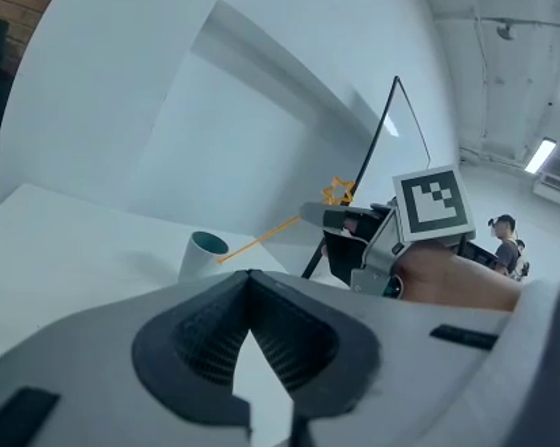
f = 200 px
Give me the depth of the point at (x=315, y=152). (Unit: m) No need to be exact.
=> The point at (x=315, y=152) has a depth from the camera of 1.09 m.
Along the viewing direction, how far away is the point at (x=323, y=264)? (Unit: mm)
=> Looking through the camera, the point at (x=323, y=264) is about 1732 mm away.
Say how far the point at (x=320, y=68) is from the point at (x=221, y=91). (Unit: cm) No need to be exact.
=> The real-world distance between the point at (x=320, y=68) and the point at (x=221, y=91) is approximately 42 cm.
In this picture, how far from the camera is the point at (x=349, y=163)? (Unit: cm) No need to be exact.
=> The point at (x=349, y=163) has a depth from the camera of 133 cm.
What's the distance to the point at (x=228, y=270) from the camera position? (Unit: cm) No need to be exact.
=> The range from the camera to the point at (x=228, y=270) is 53 cm.
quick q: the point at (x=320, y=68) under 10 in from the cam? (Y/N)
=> N.
